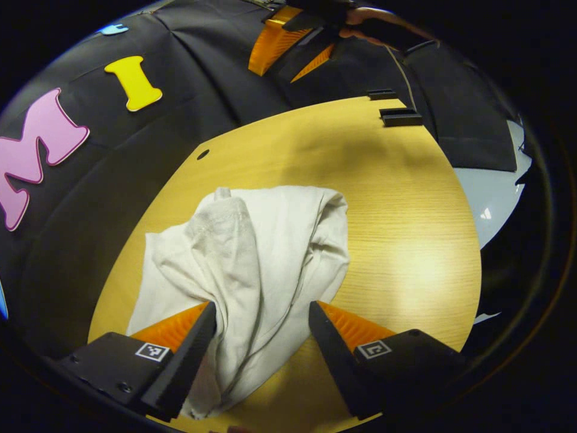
- farther item, pixel (115, 176) vs pixel (160, 156): pixel (160, 156)
- pixel (106, 183) to pixel (160, 156) dist: 150 millimetres
- pixel (101, 183) camera depth: 230 millimetres
- farther from lens, pixel (110, 313) or pixel (134, 208): pixel (134, 208)
